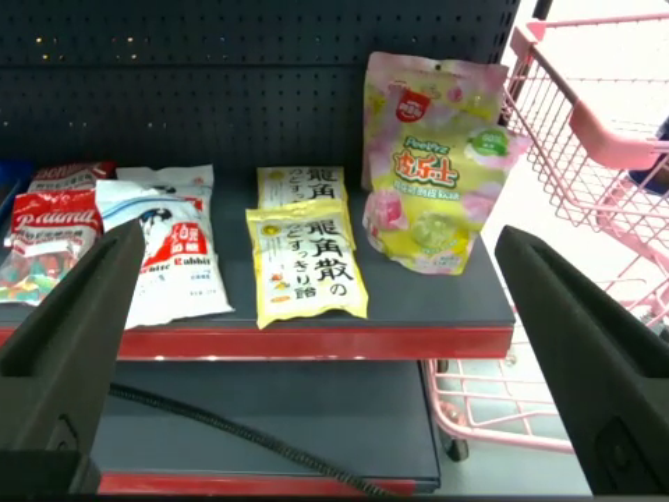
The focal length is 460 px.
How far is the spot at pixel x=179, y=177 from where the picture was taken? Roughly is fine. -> 65 cm
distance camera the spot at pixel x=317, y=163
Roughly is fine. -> 70 cm
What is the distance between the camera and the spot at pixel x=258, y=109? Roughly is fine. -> 63 cm
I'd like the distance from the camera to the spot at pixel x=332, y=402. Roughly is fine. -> 85 cm
